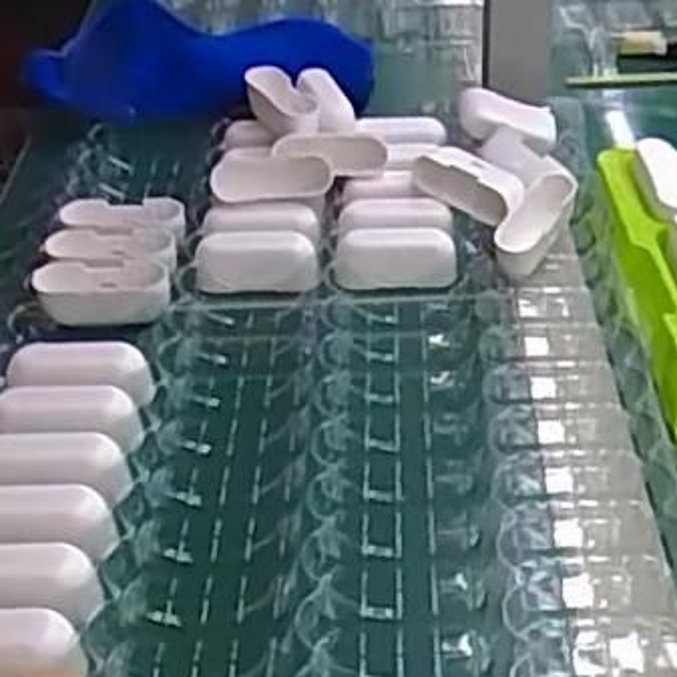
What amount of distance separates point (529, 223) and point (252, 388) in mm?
171

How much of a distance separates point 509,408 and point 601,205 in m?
0.17

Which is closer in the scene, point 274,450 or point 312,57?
point 274,450

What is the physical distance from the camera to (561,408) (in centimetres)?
51.9

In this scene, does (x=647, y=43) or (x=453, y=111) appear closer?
(x=453, y=111)

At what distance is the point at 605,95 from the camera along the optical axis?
0.86 metres

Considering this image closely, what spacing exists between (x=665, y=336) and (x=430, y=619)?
0.619ft

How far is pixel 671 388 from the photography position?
0.51 m

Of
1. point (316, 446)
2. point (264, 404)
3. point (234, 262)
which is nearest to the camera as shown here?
point (316, 446)

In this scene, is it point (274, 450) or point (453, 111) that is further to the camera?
point (453, 111)

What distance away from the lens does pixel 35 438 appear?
0.49 m

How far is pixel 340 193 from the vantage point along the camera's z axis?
647 millimetres

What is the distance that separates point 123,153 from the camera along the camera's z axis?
0.72 meters

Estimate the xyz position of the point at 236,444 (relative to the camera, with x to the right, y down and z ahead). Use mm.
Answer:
(-46, 48, 514)

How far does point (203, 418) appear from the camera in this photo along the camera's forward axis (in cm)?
52.6

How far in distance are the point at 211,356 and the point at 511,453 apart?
0.16 m

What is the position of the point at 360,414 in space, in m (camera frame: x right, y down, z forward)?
(0.011, 0.035, 0.523)

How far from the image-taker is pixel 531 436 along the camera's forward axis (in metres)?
0.51

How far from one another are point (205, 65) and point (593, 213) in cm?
29.5

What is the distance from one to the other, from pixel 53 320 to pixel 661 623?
32.4 centimetres

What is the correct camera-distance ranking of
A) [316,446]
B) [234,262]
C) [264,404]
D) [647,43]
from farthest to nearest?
[647,43] > [234,262] > [264,404] > [316,446]

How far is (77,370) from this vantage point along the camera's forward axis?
0.53 meters

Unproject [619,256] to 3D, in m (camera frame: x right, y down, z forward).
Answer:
(0.153, -0.045, 0.600)
